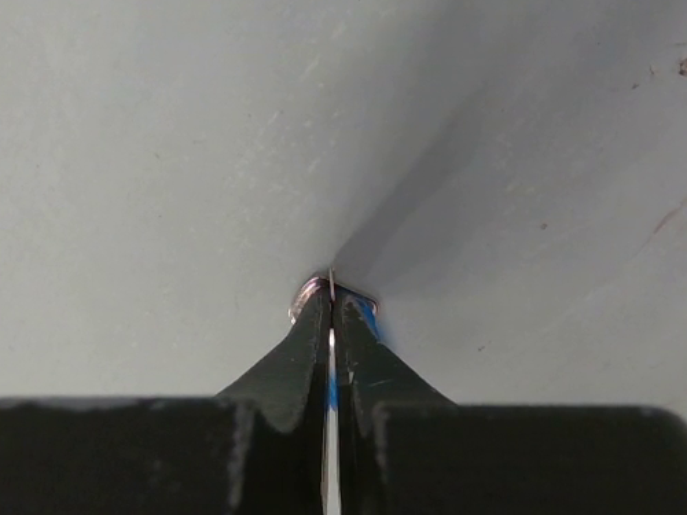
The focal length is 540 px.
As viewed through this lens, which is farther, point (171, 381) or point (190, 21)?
point (171, 381)

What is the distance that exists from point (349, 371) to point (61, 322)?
0.127 metres

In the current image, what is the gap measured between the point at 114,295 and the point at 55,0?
0.085 m

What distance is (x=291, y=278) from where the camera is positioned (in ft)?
0.510

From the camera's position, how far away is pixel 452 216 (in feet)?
0.461

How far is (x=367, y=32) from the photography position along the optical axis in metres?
0.124

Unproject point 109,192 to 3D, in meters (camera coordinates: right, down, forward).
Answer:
(-0.067, -0.018, 0.152)

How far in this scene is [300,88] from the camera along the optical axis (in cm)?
13.2

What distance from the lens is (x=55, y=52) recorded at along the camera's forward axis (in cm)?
13.6

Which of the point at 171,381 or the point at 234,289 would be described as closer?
the point at 234,289

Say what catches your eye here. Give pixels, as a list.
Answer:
- blue-headed key (367, 312)

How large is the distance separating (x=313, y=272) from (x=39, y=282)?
91 millimetres

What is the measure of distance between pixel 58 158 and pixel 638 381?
178 mm

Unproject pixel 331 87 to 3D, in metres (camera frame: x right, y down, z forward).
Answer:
(-0.003, -0.042, 0.130)

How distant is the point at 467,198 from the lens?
0.453 feet

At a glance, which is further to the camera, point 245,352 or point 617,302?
point 245,352

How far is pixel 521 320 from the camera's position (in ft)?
0.497

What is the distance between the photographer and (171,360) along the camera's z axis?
0.176 meters
